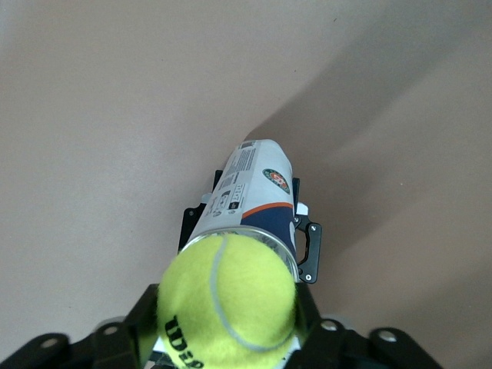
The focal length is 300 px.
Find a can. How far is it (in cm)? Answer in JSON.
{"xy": [250, 203], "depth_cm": 19.4}
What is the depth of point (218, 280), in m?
0.117
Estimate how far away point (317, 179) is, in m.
0.363
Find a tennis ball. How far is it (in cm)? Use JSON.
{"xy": [226, 299], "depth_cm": 11.3}
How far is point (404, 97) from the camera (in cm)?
31.8
